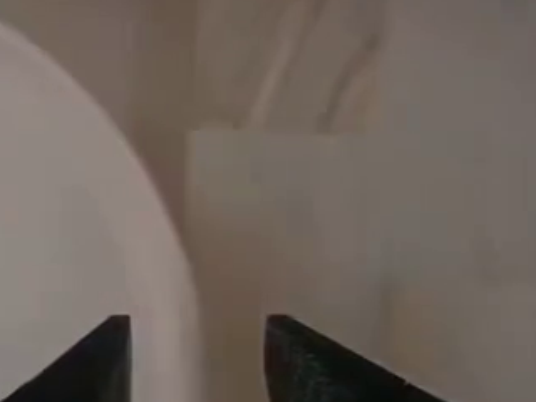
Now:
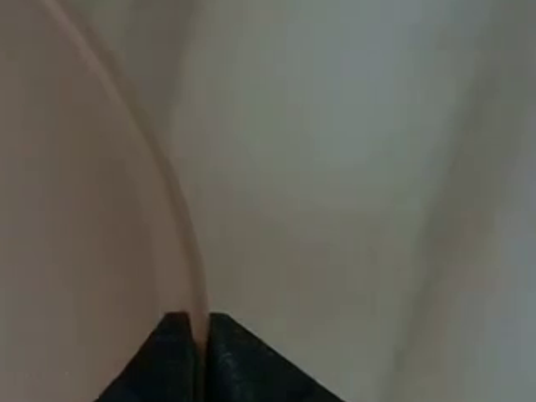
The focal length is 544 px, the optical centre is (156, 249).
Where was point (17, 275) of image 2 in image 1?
out of view
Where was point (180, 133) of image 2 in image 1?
out of view
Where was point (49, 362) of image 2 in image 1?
out of view
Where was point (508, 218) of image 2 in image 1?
out of view
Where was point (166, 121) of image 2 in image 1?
out of view
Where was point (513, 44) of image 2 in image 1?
out of view
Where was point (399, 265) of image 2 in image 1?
out of view
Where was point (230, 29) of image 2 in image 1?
out of view
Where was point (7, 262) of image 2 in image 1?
out of view
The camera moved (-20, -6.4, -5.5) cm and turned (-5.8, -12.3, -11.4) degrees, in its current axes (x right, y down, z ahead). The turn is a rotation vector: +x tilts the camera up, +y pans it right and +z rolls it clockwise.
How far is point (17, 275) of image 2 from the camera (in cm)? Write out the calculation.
Match in image 1: out of view, so can't triangulate
Depth: about 14.6 cm
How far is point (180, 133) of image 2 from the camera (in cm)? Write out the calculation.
Match in image 1: out of view, so can't triangulate
Depth: about 23.5 cm
